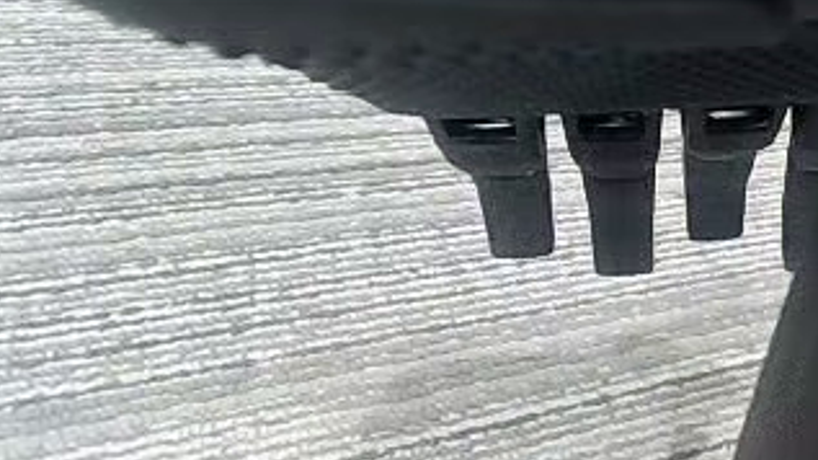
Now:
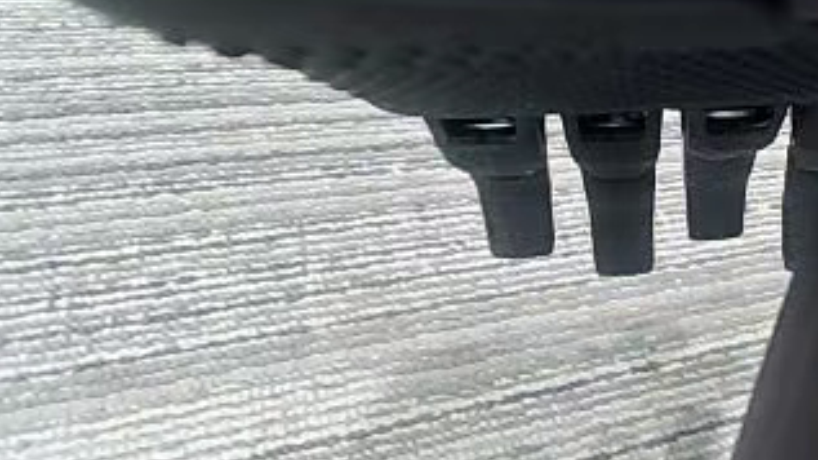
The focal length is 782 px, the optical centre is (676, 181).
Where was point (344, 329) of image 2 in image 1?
[289, 362]
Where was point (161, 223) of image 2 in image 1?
[108, 251]
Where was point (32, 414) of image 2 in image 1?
out of view
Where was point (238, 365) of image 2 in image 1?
[179, 401]
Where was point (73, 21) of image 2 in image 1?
[28, 38]
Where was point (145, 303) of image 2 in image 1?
[88, 336]
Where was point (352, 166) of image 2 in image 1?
[306, 190]
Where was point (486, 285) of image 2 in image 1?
[438, 315]
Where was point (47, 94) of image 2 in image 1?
out of view
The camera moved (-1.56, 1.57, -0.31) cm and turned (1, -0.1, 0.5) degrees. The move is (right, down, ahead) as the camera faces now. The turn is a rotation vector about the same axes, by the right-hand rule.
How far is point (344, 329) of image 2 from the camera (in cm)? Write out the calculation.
Same point in image 1: (289, 362)
Lens distortion: small
Without the rotation = (289, 362) rotated by (-1, 0.1, -0.5) degrees = (291, 380)
Disparity in x = 291 - 344 = -53 px
Pixels from centre = 291 - 676 = -385 px
Depth = (focal length * move right - pixels from centre * move ahead) / disparity = (782 * (-1.56) - (-385) * (-0.31)) / (-53) = (-1219.92 - 119.35) / (-53) = -1339.27 / (-53) = 25.3 cm
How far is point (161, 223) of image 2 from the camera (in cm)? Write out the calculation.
Same point in image 1: (108, 251)
Lens distortion: small
Without the rotation = (108, 251) rotated by (-1, 0.1, -0.5) degrees = (110, 270)
Disparity in x = 110 - 161 = -51 px
Pixels from centre = 110 - 676 = -566 px
Depth = (focal length * move right - pixels from centre * move ahead) / disparity = (782 * (-1.56) - (-566) * (-0.31)) / (-51) = (-1219.92 - 175.46) / (-51) = -1395.38 / (-51) = 27.4 cm
